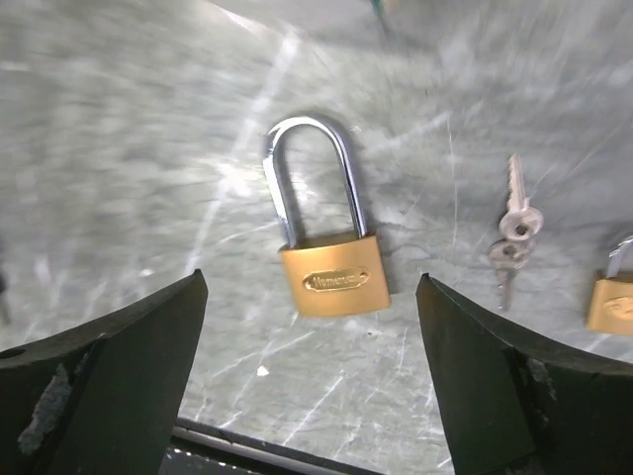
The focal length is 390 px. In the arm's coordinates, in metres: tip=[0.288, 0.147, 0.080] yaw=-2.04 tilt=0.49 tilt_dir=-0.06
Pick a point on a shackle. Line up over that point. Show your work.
Shackle: pixel (326, 124)
Going straight down, the gripper lands at: (344, 212)
Error right in the image ≈ -0.010 m
Error up in the image ≈ 0.048 m
Image right, in the arm's axes = (cos(yaw), sin(yaw)) = (cos(-2.04), sin(-2.04)) = (-0.452, -0.892)
Image up, in the arm's axes = (-sin(yaw), cos(yaw)) = (0.892, -0.452)
Move = error right · image right + error up · image up = -0.010 · (-0.452, -0.892) + 0.048 · (0.892, -0.452) = (0.047, -0.013) m
Target = tip + move = (0.288, 0.147) + (0.047, -0.013) = (0.335, 0.134) m
Distance to move = √(0.047² + (-0.013)²) = 0.049 m
Lined up already (within 0.02 m)? 0.049 ≥ 0.02, so no
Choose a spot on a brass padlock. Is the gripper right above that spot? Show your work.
Brass padlock: pixel (611, 302)
Going straight down, the gripper lands at: (344, 212)
Error right in the image ≈ 0.141 m
Error up in the image ≈ -0.035 m
Image right, in the arm's axes = (cos(yaw), sin(yaw)) = (cos(-2.04), sin(-2.04)) = (-0.452, -0.892)
Image up, in the arm's axes = (-sin(yaw), cos(yaw)) = (0.892, -0.452)
Move = error right · image right + error up · image up = 0.141 · (-0.452, -0.892) + (-0.035) · (0.892, -0.452) = (-0.095, -0.110) m
Target = tip + move = (0.288, 0.147) + (-0.095, -0.110) = (0.193, 0.037) m
Distance to move = √((-0.095)² + (-0.110)²) = 0.145 m
Lined up (within 0.02 m)? 0.145 ≥ 0.02, so no
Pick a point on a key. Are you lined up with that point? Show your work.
Key: pixel (521, 222)
Going straight down, the gripper lands at: (344, 212)
Error right in the image ≈ 0.092 m
Error up in the image ≈ 0.002 m
Image right, in the arm's axes = (cos(yaw), sin(yaw)) = (cos(-2.04), sin(-2.04)) = (-0.452, -0.892)
Image up, in the arm's axes = (-sin(yaw), cos(yaw)) = (0.892, -0.452)
Move = error right · image right + error up · image up = 0.092 · (-0.452, -0.892) + 0.002 · (0.892, -0.452) = (-0.040, -0.083) m
Target = tip + move = (0.288, 0.147) + (-0.040, -0.083) = (0.248, 0.064) m
Distance to move = √((-0.040)² + (-0.083)²) = 0.092 m
Lined up (within 0.02 m)? 0.092 ≥ 0.02, so no
